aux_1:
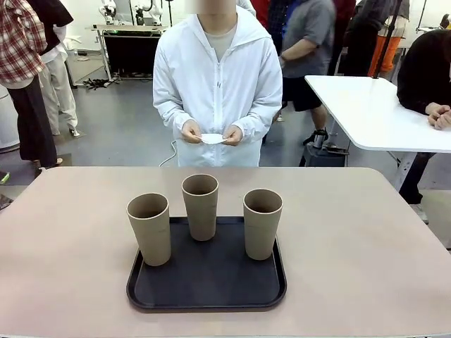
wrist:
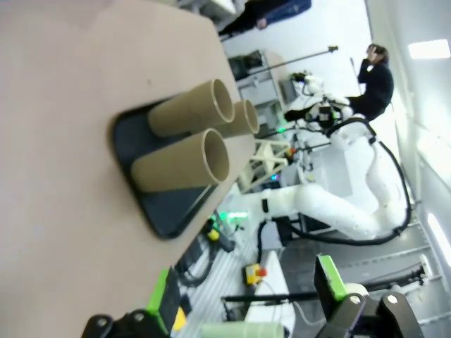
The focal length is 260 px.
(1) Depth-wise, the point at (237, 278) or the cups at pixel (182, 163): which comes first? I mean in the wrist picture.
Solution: Should be the cups at pixel (182, 163).
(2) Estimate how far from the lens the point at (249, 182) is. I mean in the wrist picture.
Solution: Its depth is about 233 cm.
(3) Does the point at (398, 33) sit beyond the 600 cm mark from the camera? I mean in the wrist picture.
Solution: Nope.
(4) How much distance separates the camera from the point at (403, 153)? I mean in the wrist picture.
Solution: The depth is 365 cm.
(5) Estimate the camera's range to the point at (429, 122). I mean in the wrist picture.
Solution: 284 cm, roughly.
